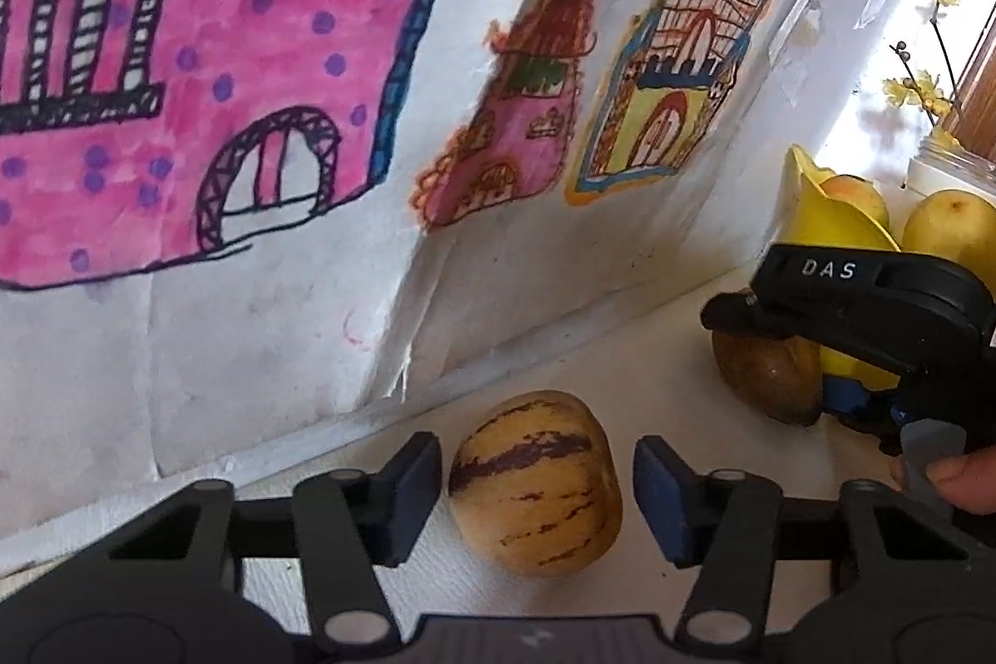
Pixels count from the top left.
Is the striped melon's width under 3 cm? Answer: No
Compute the depth of the striped melon in camera coordinates. [centimeters] Answer: 13.5 cm
